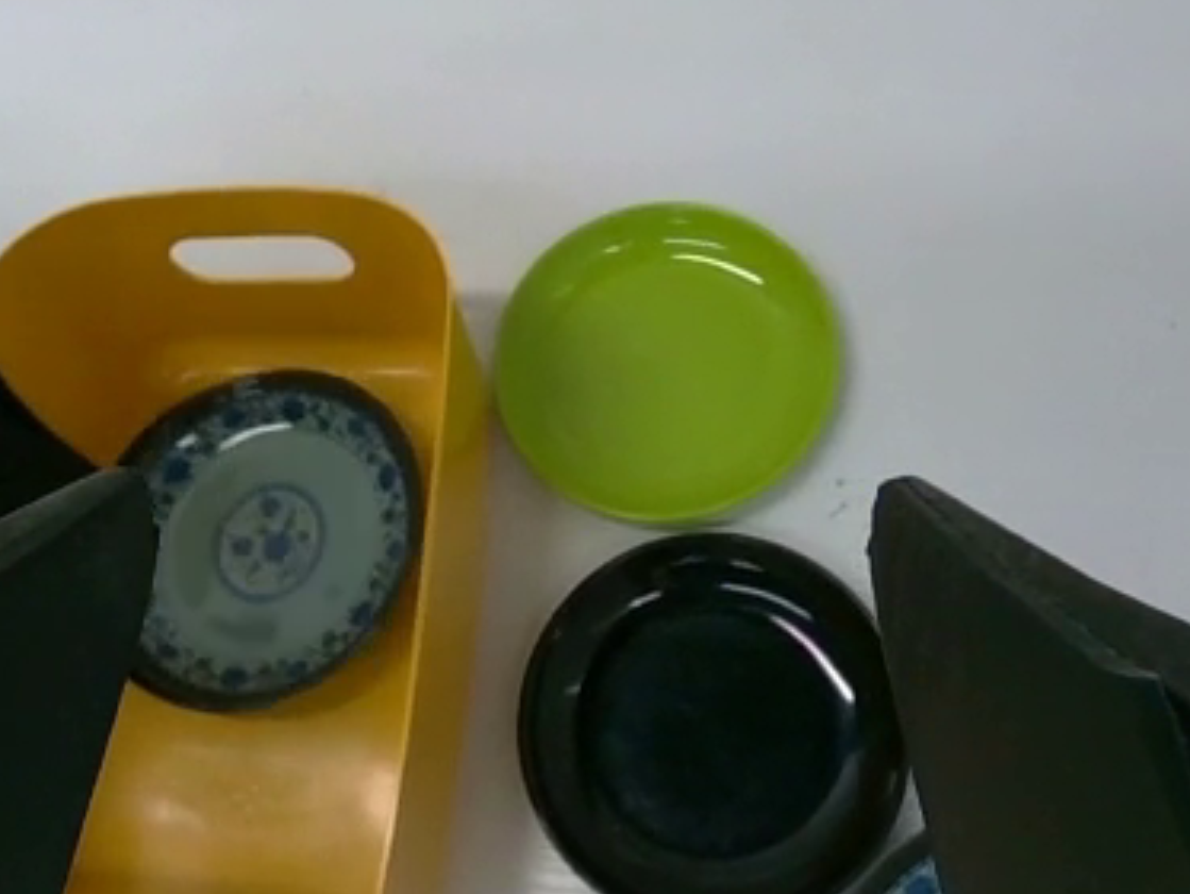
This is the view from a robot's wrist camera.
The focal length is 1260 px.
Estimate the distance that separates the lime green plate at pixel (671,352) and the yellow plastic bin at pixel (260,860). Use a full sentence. A string stretched from the lime green plate at pixel (671,352) to the yellow plastic bin at pixel (260,860) would measure 10.8 in.
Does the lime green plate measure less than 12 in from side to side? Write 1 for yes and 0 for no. 1
